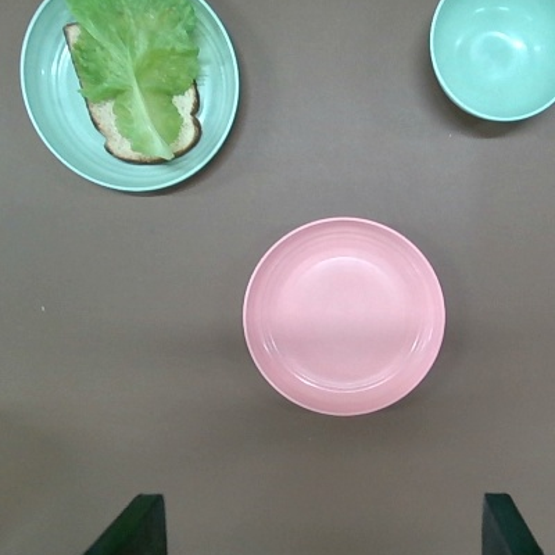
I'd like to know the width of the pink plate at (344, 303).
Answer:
7.8 in
